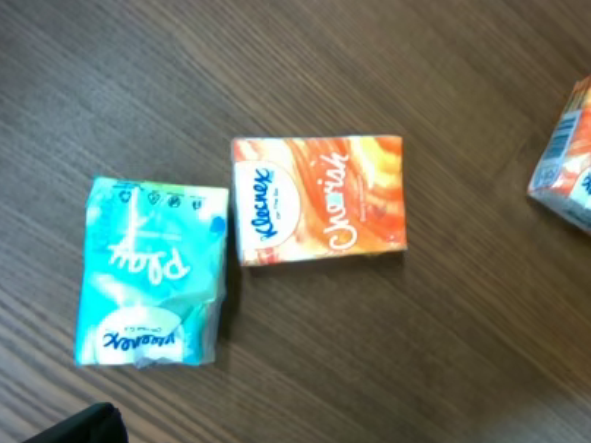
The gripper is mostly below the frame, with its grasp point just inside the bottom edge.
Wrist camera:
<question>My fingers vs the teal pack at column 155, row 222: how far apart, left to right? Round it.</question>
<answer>Left 8 cm.</answer>
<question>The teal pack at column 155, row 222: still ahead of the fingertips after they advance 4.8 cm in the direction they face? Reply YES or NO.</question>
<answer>YES.</answer>
